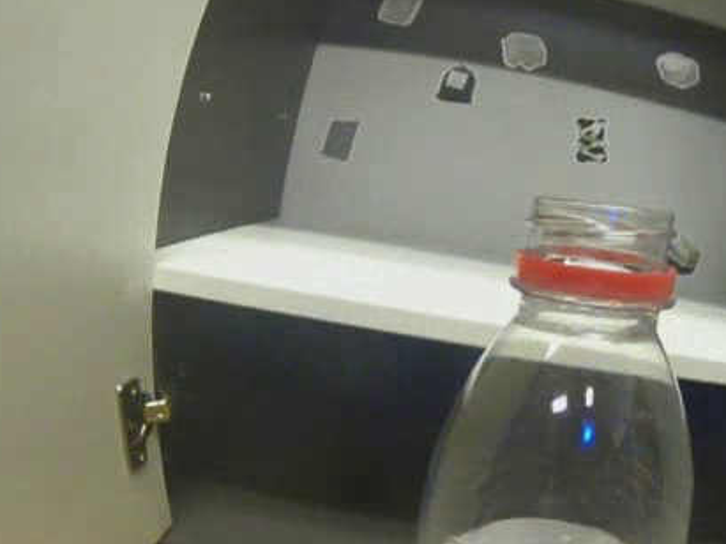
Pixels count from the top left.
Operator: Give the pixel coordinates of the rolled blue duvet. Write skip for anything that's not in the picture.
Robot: skip
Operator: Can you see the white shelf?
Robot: Yes.
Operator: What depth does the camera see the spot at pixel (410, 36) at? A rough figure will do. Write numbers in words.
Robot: Fifty-three centimetres.
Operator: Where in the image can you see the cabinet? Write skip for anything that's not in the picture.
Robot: (539, 126)
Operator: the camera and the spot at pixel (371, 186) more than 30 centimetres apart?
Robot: Yes.
